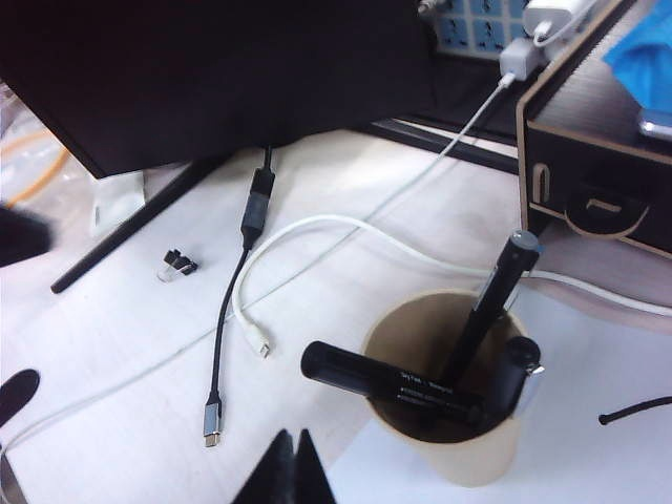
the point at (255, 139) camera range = 451 millimetres
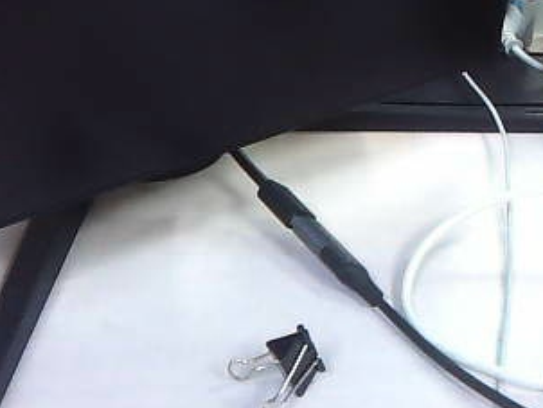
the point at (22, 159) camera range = 337 millimetres
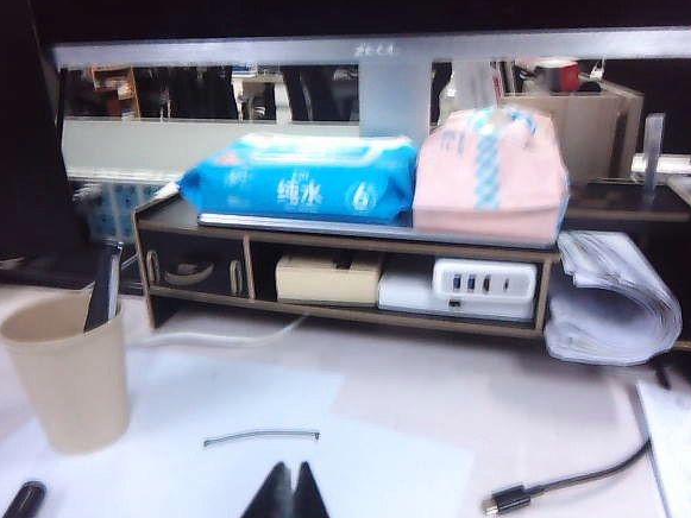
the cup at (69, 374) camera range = 337 millimetres
